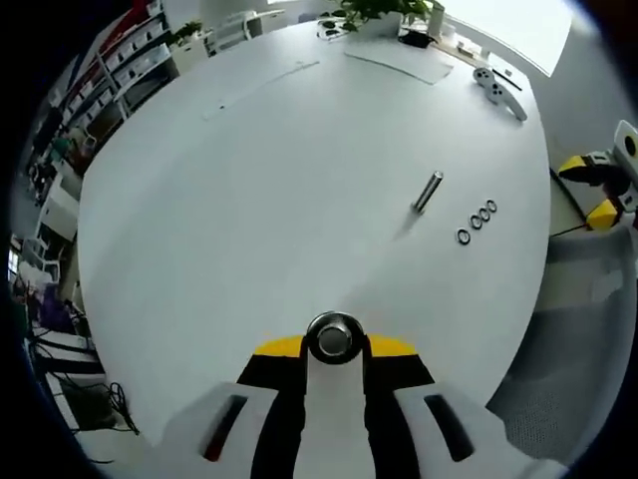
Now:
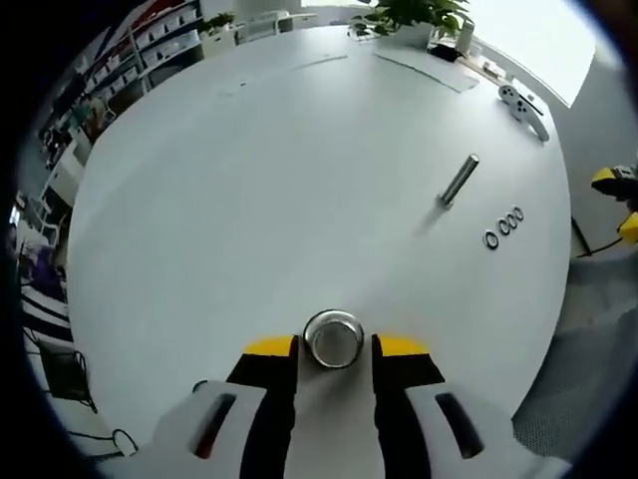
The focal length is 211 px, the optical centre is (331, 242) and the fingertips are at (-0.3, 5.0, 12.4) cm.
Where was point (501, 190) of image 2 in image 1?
[475, 184]
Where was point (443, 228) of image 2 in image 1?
[418, 232]
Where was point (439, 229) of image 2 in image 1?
[415, 232]
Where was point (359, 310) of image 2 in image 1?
[352, 310]
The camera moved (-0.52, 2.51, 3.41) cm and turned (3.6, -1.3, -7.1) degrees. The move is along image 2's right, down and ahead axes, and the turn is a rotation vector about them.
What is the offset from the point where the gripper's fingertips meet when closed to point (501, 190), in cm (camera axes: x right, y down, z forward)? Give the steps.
In image 1: (475, 184)
Lens distortion: too large to triangulate
Estimated depth ≈ 18.9 cm
Right of the camera ≈ 20.6 cm
Down from the camera ≈ -6.4 cm
From the fingertips = (right, down, depth) - fingertips = (20.6, -6.4, 18.9) - (-0.3, 5.0, 12.4) = (20.9, -11.4, 6.5) cm
Between the fingers? no
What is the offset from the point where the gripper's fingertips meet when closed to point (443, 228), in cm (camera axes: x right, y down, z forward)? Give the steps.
In image 1: (418, 232)
Lens distortion: too large to triangulate
Estimated depth ≈ 16.6 cm
Right of the camera ≈ 9.7 cm
Down from the camera ≈ -1.3 cm
From the fingertips = (right, down, depth) - fingertips = (9.7, -1.3, 16.6) - (-0.3, 5.0, 12.4) = (10.0, -6.3, 4.2) cm
Between the fingers? no
